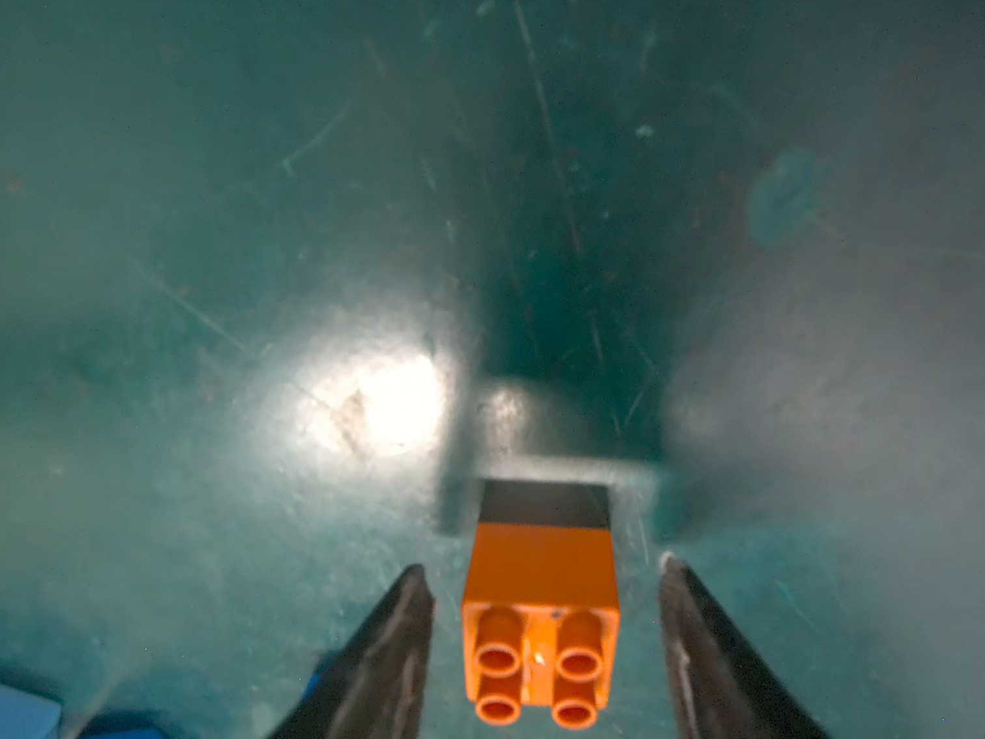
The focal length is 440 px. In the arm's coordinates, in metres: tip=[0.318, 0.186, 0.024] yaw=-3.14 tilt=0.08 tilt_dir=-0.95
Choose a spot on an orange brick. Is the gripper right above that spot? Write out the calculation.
Orange brick: at (538, 588)
Spot straight below the gripper: (530, 595)
Error right in the image ≈ 0.002 m
Error up in the image ≈ 0.007 m
Image right, in the arm's axes = (cos(yaw), sin(yaw)) = (cos(-3.14), sin(-3.14)) = (-1.000, -0.002)
Image up, in the arm's axes = (-sin(yaw), cos(yaw)) = (0.002, -1.000)
Move = error right · image right + error up · image up = 0.002 · (-1.000, -0.002) + 0.007 · (0.002, -1.000) = (-0.002, -0.007) m
Goal = tip + move = (0.318, 0.186) + (-0.002, -0.007) = (0.316, 0.179) m
Length of the move = √((-0.002)² + (-0.007)²) = 0.007 m
Lined up (within 0.02 m)? 0.007 < 0.02, so yes
